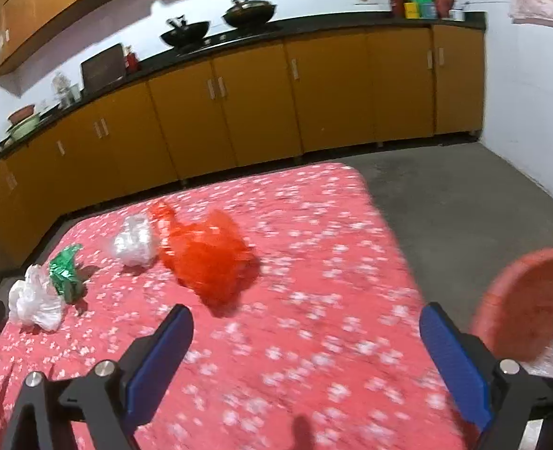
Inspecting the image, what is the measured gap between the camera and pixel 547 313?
212 millimetres

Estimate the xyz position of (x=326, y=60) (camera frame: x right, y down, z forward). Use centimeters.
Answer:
(23.3, -83.5, 128.7)

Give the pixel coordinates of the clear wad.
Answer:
(134,242)

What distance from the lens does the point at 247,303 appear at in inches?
9.51

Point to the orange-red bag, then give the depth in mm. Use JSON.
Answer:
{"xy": [207, 258], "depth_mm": 233}

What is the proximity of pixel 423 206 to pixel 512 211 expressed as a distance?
422mm

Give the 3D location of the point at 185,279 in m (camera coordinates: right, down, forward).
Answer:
(-0.075, 0.044, 0.228)

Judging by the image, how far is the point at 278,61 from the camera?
1298 mm

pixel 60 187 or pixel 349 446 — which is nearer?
pixel 349 446

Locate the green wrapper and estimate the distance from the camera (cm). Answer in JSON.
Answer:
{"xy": [65, 272], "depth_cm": 29.0}

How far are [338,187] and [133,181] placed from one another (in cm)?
166.4

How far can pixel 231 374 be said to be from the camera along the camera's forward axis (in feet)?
0.62

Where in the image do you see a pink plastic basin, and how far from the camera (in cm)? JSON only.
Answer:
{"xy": [546, 294], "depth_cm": 20.3}

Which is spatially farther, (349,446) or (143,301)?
(143,301)

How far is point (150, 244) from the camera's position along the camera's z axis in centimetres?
31.9

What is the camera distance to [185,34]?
52.63 inches

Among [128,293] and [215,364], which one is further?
[128,293]

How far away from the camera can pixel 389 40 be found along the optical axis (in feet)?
3.93

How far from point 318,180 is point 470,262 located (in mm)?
758

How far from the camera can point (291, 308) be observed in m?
0.23

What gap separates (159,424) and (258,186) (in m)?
0.33
